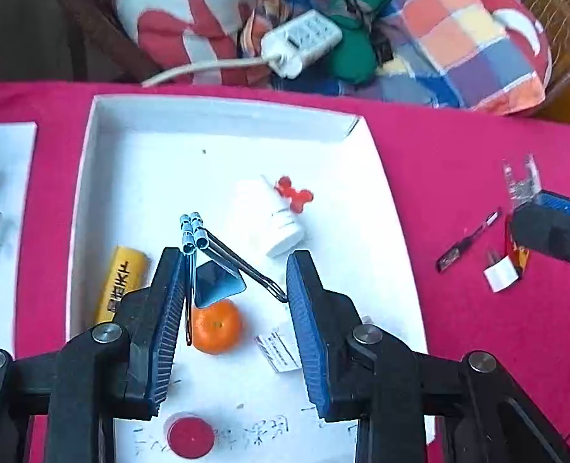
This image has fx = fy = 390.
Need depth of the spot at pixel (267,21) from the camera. 39.8 centimeters
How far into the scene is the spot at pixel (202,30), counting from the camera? 33.6 centimeters
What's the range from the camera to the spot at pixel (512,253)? 39.5 centimeters
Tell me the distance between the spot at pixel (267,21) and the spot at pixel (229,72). 8.9 centimeters
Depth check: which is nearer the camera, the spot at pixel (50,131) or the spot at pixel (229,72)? the spot at pixel (50,131)
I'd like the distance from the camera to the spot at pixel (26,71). 61.6 centimeters
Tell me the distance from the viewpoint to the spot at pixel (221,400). 26.0 centimeters
